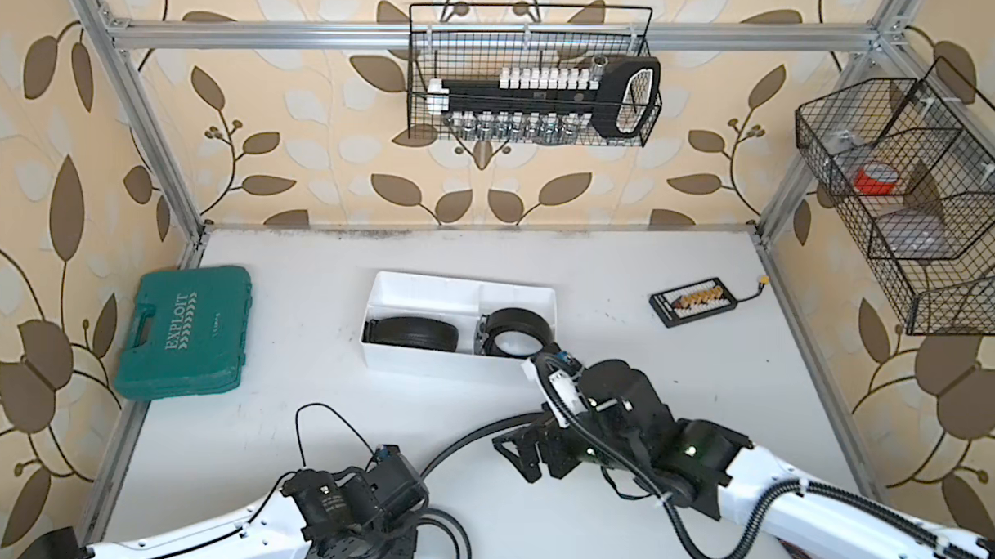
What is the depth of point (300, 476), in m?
0.616
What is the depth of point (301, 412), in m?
0.738
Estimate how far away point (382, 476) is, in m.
0.645
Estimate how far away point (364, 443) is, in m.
0.757
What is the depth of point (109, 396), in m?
0.998
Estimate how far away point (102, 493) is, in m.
0.942
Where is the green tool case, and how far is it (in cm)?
(189, 336), 100.2 cm
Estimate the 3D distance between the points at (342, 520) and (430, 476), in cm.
32.2
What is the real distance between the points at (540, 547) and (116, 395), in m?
0.721
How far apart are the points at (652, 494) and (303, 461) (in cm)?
37.7
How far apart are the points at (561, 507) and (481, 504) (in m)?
0.115
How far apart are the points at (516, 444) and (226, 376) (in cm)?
50.6
